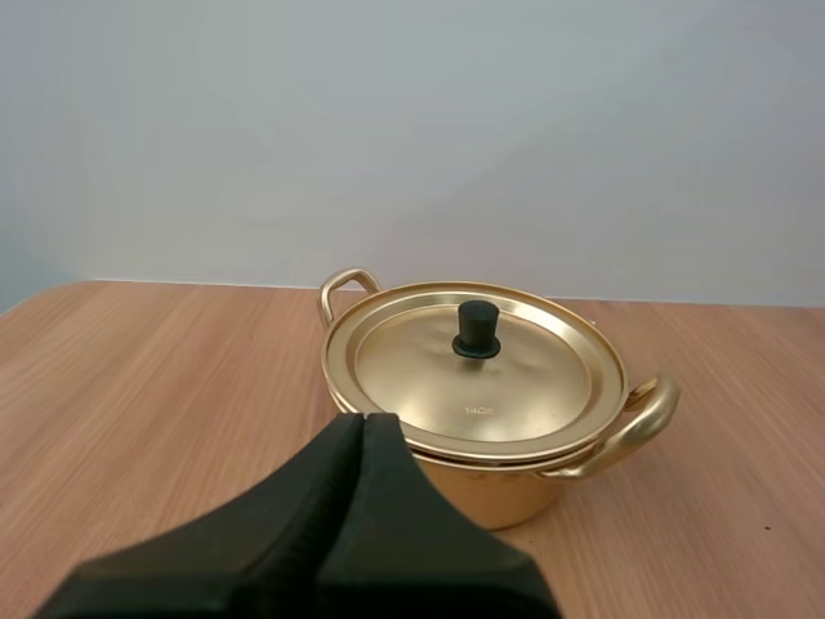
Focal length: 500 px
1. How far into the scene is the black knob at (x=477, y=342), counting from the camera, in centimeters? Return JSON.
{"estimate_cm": 27.1}
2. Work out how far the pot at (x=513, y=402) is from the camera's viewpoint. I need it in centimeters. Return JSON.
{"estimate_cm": 24.5}
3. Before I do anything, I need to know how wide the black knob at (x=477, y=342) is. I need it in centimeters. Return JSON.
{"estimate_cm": 1.9}
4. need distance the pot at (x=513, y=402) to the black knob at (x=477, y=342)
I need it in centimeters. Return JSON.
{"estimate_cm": 4.1}
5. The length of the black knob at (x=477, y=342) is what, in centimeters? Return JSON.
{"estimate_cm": 3.1}
